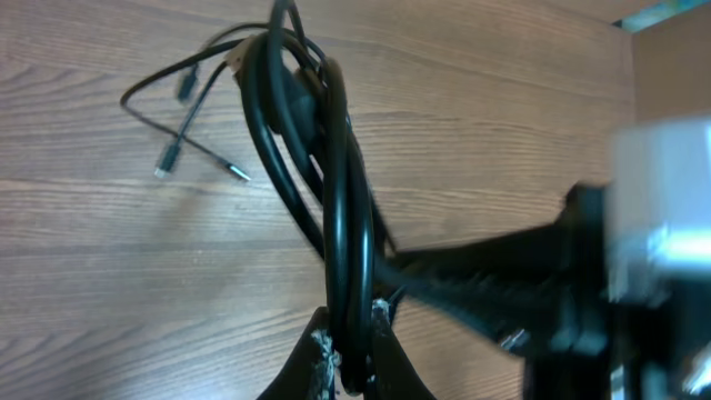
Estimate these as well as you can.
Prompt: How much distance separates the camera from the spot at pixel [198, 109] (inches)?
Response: Its depth is about 17.5 in.

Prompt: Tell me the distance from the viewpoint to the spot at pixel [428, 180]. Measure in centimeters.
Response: Its depth is about 57.6 cm.

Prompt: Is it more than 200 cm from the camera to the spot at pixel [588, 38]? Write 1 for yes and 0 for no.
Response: 0

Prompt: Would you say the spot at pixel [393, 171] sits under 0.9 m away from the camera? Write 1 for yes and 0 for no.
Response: 1

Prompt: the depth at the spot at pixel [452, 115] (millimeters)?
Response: I'd estimate 604 mm.

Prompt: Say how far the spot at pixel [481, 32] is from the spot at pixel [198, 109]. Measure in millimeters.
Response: My estimate is 500 mm.

